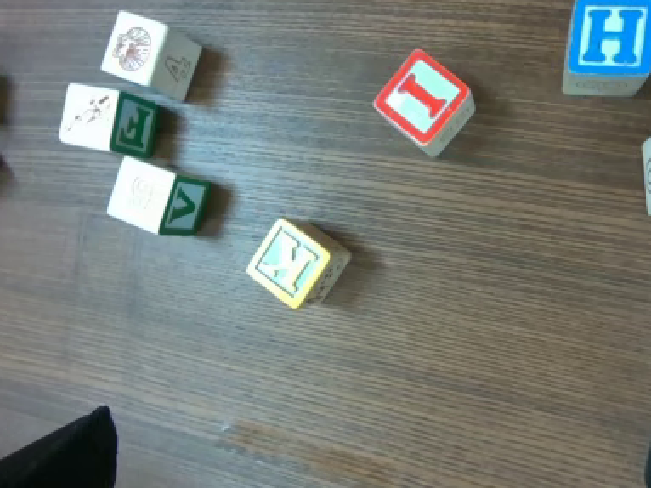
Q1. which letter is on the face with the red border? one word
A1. i

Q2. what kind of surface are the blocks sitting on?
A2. dark brown wood grain

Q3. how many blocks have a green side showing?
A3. two

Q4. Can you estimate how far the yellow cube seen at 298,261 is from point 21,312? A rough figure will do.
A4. 0.19 m

